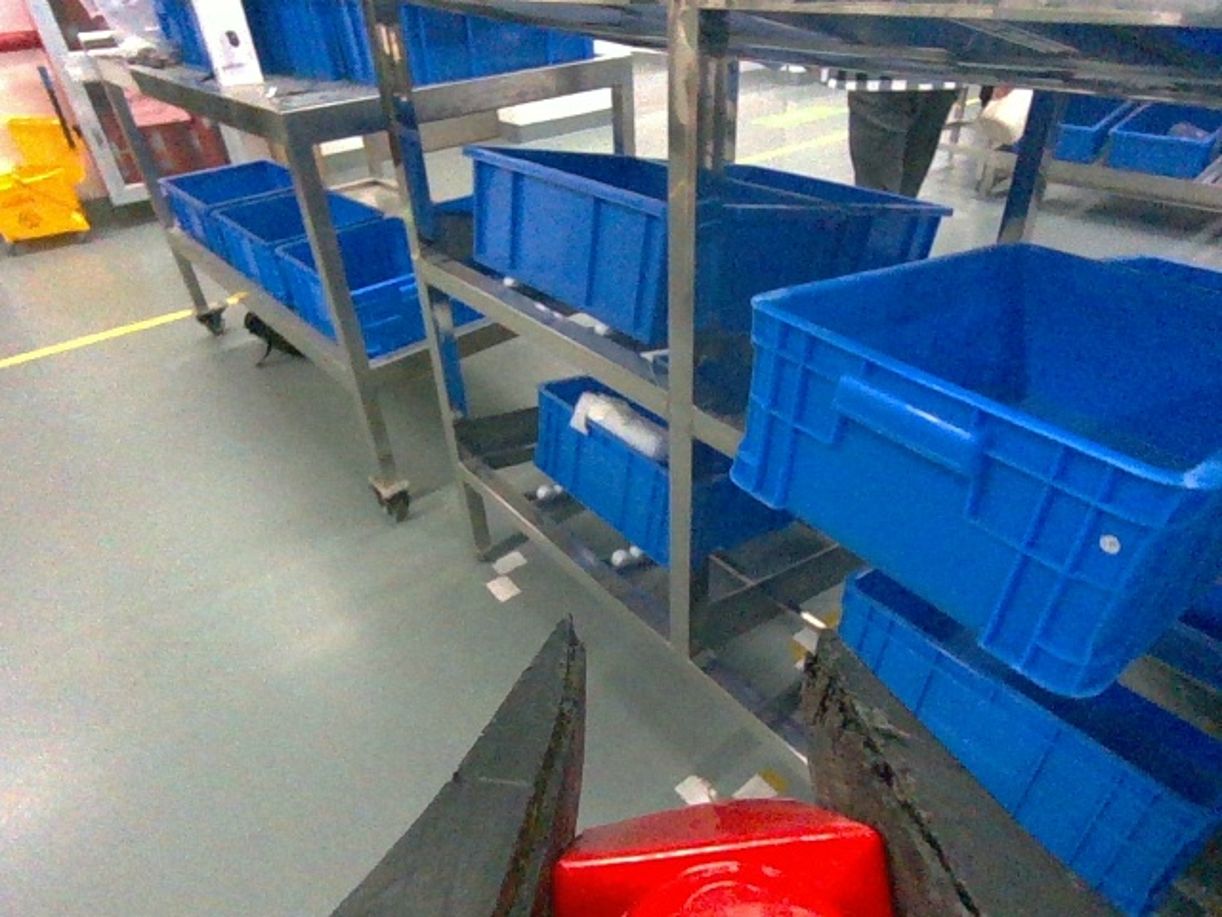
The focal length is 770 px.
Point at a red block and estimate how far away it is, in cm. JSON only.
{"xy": [726, 866], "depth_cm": 7.3}
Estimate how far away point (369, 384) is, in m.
1.59
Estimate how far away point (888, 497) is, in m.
0.55
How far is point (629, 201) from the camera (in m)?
0.91
